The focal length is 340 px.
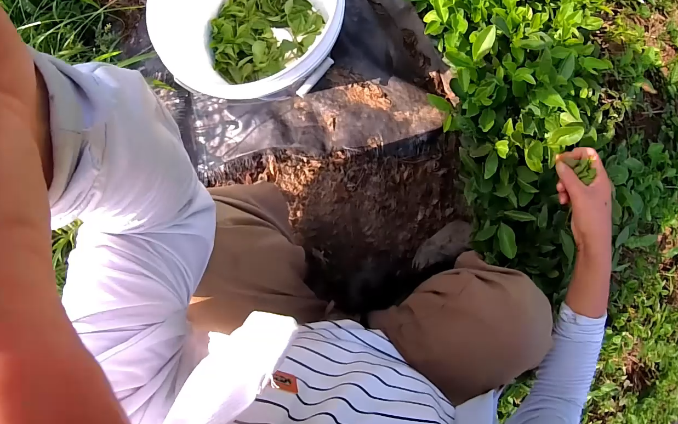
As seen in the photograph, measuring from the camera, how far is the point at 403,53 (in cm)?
63.3

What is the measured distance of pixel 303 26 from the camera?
1.918 feet

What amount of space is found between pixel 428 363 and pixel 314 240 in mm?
356

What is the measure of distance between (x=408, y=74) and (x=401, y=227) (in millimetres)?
309

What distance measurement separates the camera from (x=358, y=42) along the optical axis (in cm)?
58.8

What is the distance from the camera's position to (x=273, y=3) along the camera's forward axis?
0.540m

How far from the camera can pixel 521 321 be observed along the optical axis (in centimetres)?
33.0

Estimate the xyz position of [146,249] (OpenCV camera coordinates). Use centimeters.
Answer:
(-13.4, 2.8, 20.8)

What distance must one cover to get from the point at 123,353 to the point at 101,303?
36 mm

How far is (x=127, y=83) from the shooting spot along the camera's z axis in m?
0.125

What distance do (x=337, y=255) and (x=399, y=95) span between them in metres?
0.336

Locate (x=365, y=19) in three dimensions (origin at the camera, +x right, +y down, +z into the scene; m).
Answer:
(0.071, -0.366, 0.580)

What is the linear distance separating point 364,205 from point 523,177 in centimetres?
31.9

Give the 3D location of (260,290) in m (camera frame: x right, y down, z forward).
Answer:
(-0.079, 0.083, 0.339)

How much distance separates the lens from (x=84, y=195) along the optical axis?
111 mm

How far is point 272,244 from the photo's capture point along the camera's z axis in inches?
13.59

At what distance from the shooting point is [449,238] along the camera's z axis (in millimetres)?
631
